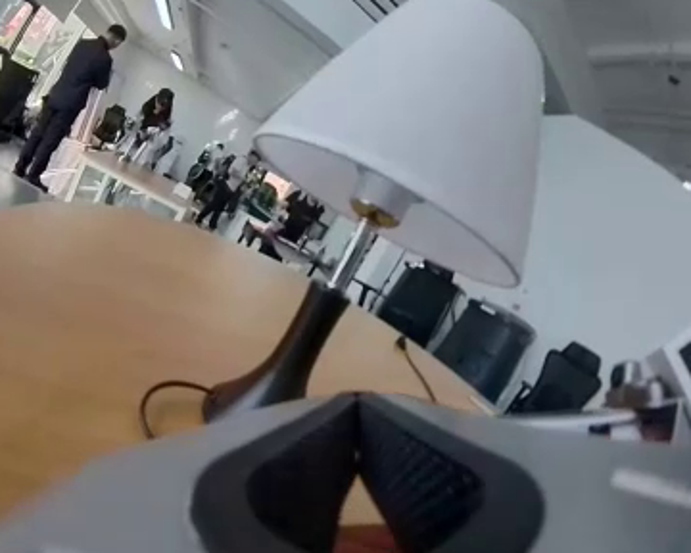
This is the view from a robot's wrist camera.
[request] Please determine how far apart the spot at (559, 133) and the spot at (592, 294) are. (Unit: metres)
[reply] About 1.91m.
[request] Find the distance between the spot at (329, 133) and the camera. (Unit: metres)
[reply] About 0.11m.
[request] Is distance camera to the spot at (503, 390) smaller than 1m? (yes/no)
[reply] No.
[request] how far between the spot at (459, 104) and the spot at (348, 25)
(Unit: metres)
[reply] About 2.88m.
